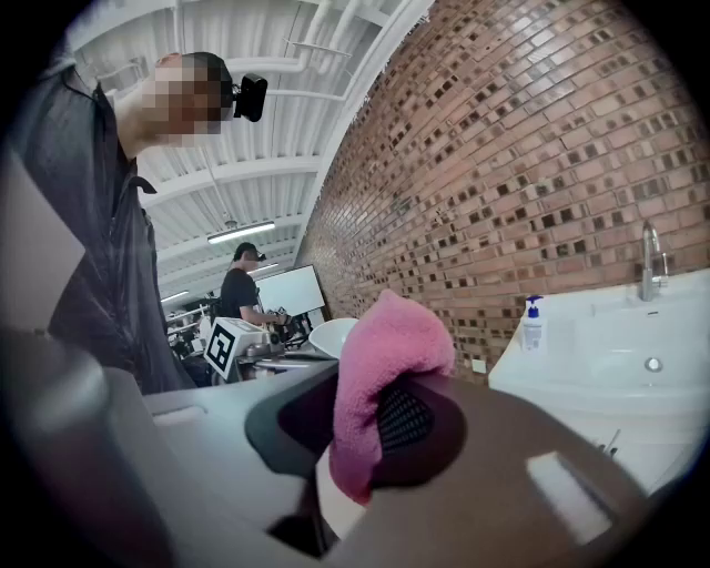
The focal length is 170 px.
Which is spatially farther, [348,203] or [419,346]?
[348,203]

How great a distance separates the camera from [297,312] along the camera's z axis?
125.90 inches

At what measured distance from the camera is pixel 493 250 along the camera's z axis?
64.3cm

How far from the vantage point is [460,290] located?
33.52 inches

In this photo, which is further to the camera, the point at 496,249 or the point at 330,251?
the point at 330,251

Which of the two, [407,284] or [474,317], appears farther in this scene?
[407,284]

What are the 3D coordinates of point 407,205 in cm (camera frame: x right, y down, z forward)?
(32.9, -48.6, 101.9)

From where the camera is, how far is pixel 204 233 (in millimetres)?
2794

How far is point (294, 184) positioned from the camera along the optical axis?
257.9cm

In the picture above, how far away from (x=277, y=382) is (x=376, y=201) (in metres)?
1.395

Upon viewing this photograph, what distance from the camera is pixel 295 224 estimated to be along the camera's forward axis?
386.2 cm

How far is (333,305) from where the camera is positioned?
3009 millimetres

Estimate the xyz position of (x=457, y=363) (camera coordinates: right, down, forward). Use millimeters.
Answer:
(677, 560, 967)

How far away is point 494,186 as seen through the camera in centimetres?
55.2

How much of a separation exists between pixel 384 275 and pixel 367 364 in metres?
1.403

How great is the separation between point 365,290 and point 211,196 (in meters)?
2.828

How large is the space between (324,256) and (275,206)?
1559mm

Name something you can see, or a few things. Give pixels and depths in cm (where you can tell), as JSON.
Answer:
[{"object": "white vanity", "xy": [621, 382]}, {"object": "pink cloth", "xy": [382, 356], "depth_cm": 7.0}, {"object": "brick wall", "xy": [534, 166]}, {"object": "soap dispenser", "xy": [536, 325]}, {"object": "tap", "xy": [649, 261]}]
